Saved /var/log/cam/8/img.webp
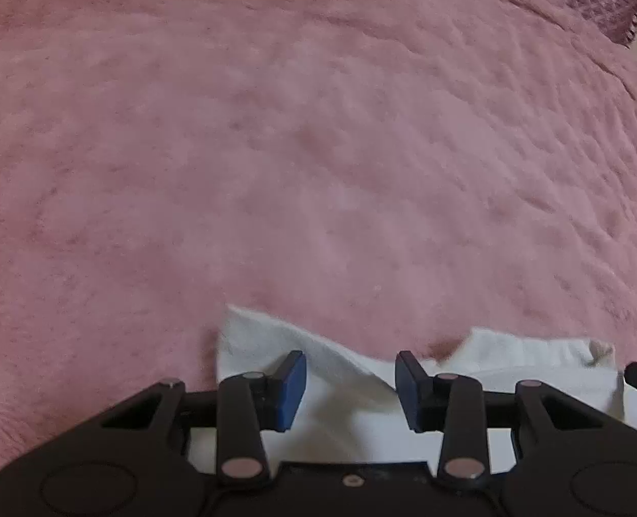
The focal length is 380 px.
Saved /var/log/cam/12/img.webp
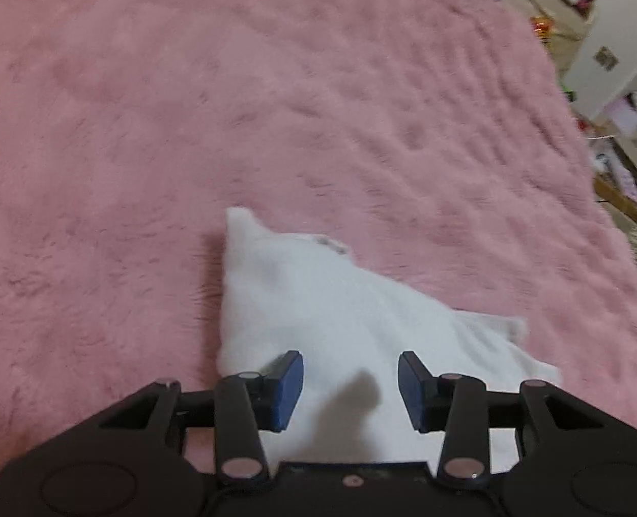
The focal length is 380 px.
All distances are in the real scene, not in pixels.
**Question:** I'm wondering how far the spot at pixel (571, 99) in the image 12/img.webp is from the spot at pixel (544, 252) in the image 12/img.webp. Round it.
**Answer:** About 110cm

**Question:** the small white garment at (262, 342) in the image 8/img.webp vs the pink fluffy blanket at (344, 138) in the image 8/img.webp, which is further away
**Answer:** The pink fluffy blanket

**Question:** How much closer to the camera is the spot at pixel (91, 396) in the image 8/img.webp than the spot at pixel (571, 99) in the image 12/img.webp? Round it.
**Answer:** 91cm

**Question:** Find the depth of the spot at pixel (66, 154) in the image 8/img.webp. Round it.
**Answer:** About 26cm

